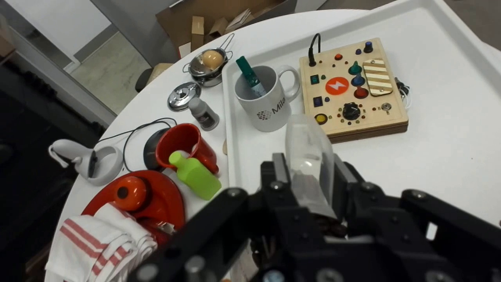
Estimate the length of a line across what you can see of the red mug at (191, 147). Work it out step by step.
True size ≈ 10.1 cm
Edges: (157, 144), (212, 149)
Size in the image = sqrt((212 - 157)^2 + (149 - 144)^2) = 55 px
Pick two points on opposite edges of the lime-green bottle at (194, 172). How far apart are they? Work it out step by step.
True size ≈ 4.2 cm
Edges: (184, 183), (203, 164)
Size in the image = sqrt((203 - 184)^2 + (183 - 164)^2) = 27 px
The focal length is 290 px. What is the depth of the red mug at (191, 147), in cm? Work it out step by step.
Distance from the camera = focal length * true size / size in the image = 290 * 10.1 / 55 = 53.3 cm
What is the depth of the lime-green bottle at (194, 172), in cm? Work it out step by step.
Distance from the camera = focal length * true size / size in the image = 290 * 4.2 / 27 = 45.1 cm
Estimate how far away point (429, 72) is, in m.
0.498
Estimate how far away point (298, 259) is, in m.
0.078
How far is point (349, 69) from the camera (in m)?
0.524
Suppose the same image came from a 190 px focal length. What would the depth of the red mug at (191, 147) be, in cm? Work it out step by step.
Distance from the camera = focal length * true size / size in the image = 190 * 10.1 / 55 = 34.9 cm
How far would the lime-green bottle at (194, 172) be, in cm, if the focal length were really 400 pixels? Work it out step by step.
Distance from the camera = focal length * true size / size in the image = 400 * 4.2 / 27 = 62.2 cm
